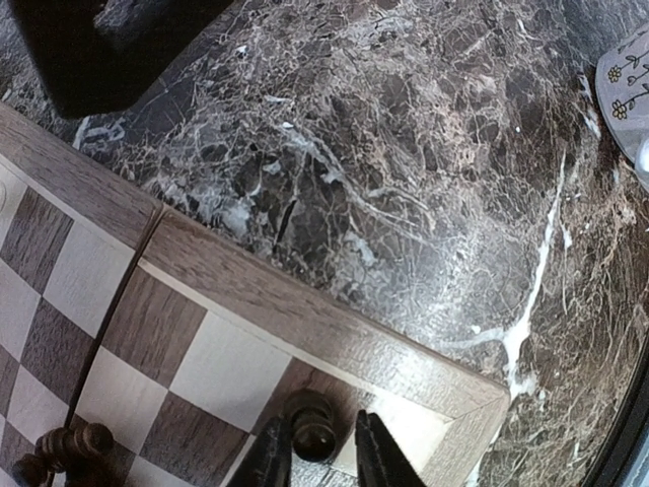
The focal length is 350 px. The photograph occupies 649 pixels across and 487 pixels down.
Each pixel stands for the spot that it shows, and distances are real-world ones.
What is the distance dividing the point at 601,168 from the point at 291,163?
6.93 inches

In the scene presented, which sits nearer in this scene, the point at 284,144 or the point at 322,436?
the point at 322,436

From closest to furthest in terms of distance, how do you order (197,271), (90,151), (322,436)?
1. (322,436)
2. (197,271)
3. (90,151)

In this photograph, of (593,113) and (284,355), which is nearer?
(284,355)

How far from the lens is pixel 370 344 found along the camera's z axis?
0.106 meters

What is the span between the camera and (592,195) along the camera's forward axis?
0.148m

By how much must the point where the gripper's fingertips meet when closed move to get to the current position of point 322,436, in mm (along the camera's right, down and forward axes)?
(-1, -5, -12)

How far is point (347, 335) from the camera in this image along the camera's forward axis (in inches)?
4.16

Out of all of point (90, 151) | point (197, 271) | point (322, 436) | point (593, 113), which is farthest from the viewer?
point (593, 113)

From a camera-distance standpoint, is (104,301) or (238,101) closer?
(104,301)

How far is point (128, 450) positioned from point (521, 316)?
0.171 meters

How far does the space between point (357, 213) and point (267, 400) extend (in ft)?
0.251

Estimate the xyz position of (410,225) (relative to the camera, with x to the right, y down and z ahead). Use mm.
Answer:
(38, -8, 137)

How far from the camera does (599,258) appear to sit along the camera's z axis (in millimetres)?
145

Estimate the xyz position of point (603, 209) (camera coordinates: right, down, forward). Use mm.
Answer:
(162, -20, 148)

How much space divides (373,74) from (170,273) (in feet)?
0.385

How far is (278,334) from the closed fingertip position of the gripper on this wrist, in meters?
0.032

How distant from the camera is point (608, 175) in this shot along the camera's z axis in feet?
0.495

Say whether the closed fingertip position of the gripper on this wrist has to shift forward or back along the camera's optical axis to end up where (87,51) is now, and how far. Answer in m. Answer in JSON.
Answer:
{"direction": "back", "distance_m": 0.056}

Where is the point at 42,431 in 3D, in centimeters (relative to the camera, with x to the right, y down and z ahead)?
(-10.6, 7.2, 9.2)

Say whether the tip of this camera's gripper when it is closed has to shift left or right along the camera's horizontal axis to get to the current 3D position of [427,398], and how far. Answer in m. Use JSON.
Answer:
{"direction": "right", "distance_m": 0.036}

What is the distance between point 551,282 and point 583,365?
0.180ft

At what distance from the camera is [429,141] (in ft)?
0.462

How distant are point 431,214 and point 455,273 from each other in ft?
0.087

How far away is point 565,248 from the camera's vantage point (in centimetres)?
14.3

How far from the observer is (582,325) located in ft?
0.463

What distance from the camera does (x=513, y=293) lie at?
0.139m
